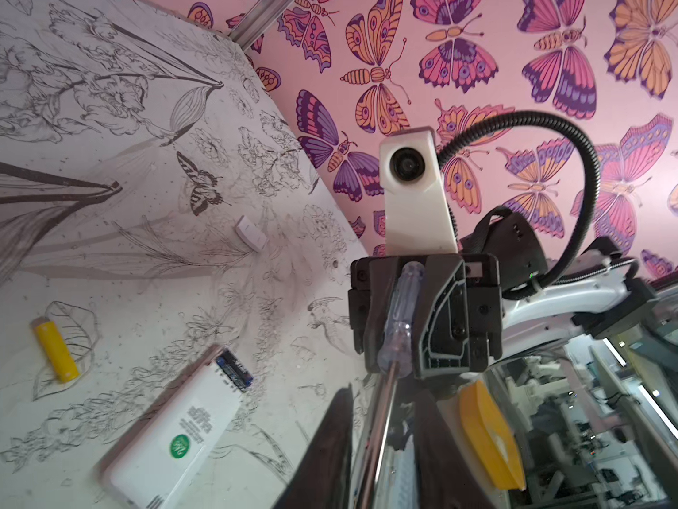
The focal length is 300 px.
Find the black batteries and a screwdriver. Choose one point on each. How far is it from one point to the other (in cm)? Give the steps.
Black batteries: at (234, 368), depth: about 31.5 cm
Screwdriver: at (398, 317), depth: about 13.9 cm
Difference across the image: about 18.8 cm
Depth difference = 31.5 - 13.9 = 17.6 cm
Distance = sqrt(difference across the image^2 + depth difference^2) = sqrt(18.8^2 + 17.6^2) = 25.8 cm
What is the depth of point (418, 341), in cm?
13.1
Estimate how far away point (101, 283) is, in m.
0.261
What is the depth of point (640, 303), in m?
0.344
